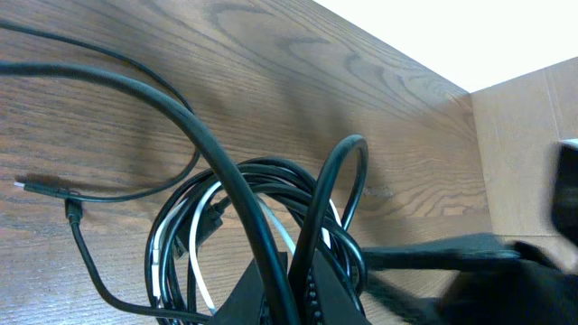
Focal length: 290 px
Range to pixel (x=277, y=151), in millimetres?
About 371 mm
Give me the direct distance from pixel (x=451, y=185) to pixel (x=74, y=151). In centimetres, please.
About 69.8 cm
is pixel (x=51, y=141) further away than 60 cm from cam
No
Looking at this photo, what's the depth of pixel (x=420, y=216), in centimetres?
About 56.1 cm
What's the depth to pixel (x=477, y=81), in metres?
About 0.788 m
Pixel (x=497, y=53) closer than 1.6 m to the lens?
Yes
